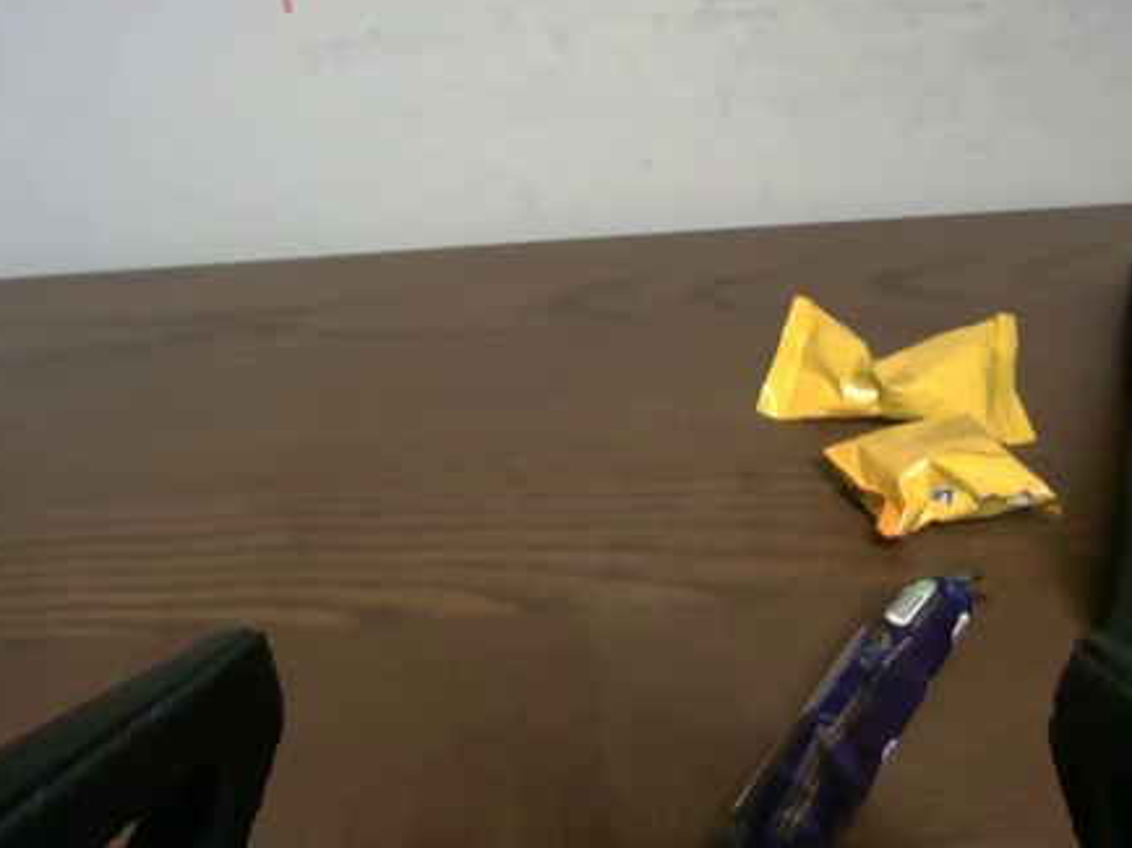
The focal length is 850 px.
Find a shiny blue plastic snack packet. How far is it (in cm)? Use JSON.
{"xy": [804, 794], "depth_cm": 21.5}
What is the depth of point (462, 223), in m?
0.60
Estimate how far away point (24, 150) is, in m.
0.57
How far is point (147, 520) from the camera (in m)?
0.37
